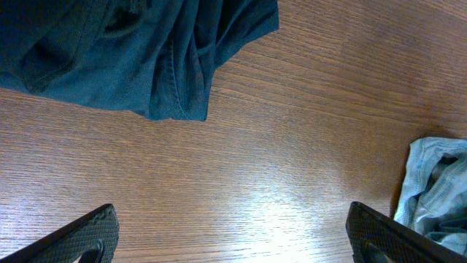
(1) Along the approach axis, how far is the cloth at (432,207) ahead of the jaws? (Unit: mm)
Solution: 132 millimetres
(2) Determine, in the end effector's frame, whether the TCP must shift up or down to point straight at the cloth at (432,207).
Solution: down
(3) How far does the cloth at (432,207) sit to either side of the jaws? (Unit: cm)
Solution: 22.6 centimetres to the right
